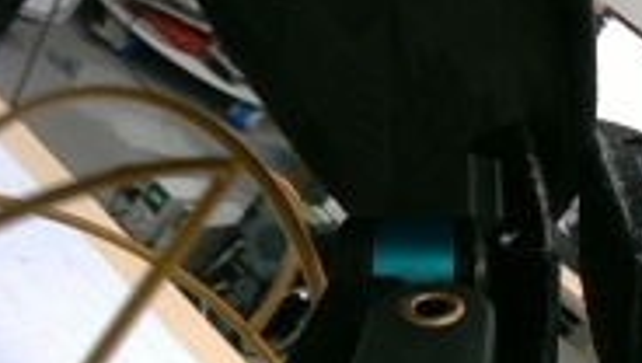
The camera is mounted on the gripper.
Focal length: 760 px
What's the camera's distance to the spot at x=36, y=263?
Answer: ~56.0 cm
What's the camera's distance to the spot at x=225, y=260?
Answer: ~183.3 cm
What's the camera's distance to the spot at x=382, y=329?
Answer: ~6.8 cm
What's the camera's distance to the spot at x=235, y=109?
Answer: ~328.4 cm
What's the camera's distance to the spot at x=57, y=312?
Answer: ~53.2 cm
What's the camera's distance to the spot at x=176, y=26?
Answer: ~322.2 cm
